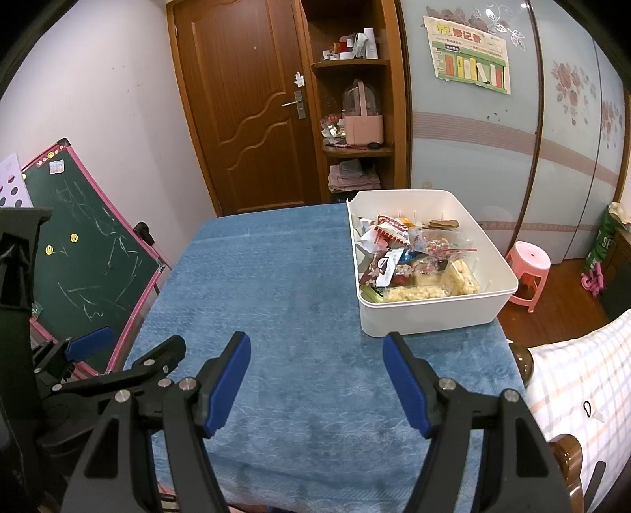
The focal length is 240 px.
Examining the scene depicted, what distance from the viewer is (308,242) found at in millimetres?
529

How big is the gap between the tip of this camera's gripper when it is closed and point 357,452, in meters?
0.197

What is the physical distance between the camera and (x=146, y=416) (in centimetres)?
5.9

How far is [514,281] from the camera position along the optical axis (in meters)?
0.263

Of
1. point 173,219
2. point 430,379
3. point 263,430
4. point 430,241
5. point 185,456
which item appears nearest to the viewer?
point 185,456

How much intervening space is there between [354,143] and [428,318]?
96.2 centimetres

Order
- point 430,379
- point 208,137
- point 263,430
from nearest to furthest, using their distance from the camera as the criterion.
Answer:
point 430,379 < point 263,430 < point 208,137

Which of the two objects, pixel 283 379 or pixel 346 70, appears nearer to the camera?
pixel 283 379

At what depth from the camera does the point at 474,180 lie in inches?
35.14

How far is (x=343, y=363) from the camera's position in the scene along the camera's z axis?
31.1cm

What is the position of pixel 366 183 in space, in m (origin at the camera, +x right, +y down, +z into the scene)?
(0.273, -0.476, 1.224)

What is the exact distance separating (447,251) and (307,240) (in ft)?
0.980

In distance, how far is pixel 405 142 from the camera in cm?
81.1

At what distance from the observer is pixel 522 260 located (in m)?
0.878

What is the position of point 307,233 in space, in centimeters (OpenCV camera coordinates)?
(-1.9, -8.9, 55.3)

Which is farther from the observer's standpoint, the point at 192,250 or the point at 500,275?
the point at 192,250

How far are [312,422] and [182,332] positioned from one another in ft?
0.912

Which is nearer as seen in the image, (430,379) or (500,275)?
(430,379)

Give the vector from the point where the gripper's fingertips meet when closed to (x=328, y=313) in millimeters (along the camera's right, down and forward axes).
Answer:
(19, 30, 248)

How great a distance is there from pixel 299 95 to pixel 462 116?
97.2cm

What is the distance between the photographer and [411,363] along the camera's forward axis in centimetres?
8.8

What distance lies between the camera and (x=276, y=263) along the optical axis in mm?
487

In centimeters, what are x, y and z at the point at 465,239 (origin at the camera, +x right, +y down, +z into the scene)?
(29.9, -6.5, 41.4)

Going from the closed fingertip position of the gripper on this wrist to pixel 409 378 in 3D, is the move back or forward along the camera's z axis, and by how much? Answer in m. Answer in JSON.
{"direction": "back", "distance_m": 0.048}

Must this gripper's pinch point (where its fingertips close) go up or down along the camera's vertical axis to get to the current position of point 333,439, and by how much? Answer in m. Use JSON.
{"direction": "down", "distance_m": 0.160}

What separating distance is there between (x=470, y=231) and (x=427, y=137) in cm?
64.2

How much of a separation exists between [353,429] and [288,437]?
0.259 feet
